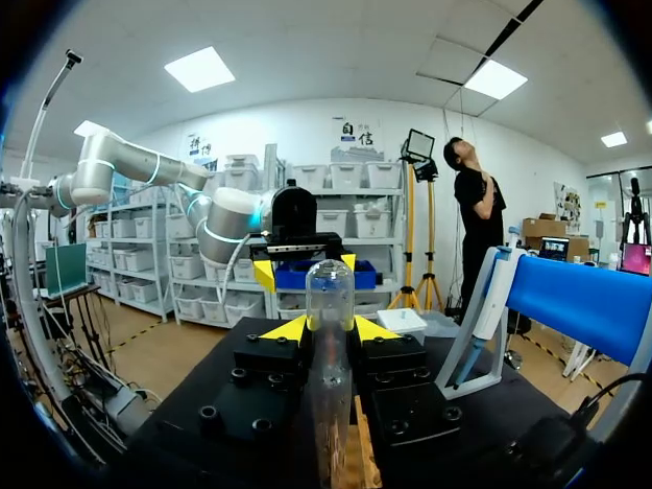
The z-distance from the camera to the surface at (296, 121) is 7 ft.
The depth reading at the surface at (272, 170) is 6 ft.
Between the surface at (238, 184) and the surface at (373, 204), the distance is 4 ft.
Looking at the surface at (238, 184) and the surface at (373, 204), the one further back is the surface at (238, 184).
